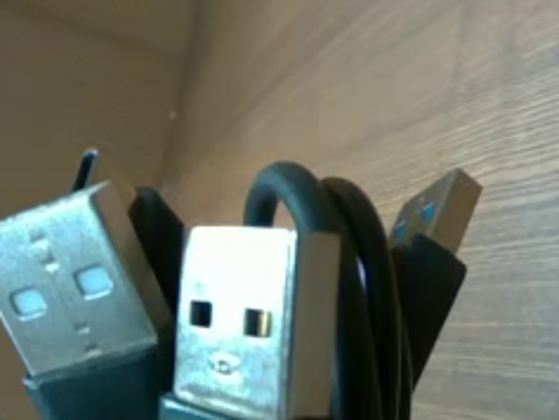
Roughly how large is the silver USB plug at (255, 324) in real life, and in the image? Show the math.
True span ≈ 1.9 cm
Edges: (250, 417), (262, 229)
Apparent span = √((262 − 250)² + (417 − 229)²) = 188 px
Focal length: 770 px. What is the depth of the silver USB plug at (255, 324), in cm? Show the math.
Depth = focal length × true span / apparent span = 770 × 1.9 / 188 = 7.8 cm
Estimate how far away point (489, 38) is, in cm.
32.8
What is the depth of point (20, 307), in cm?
8.7
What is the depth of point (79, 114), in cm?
89.9
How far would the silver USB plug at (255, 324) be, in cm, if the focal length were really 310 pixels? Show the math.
Depth = focal length × true span / apparent span = 310 × 1.9 / 188 = 3.1 cm
